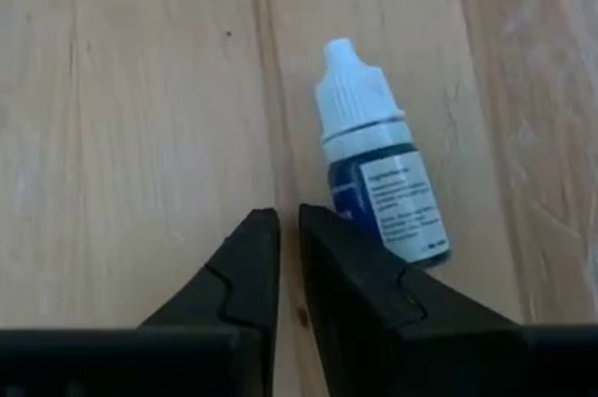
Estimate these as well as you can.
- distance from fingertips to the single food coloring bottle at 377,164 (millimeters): 25
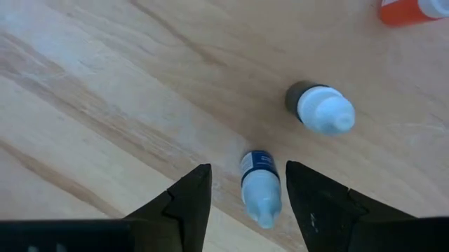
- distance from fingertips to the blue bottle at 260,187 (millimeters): 17
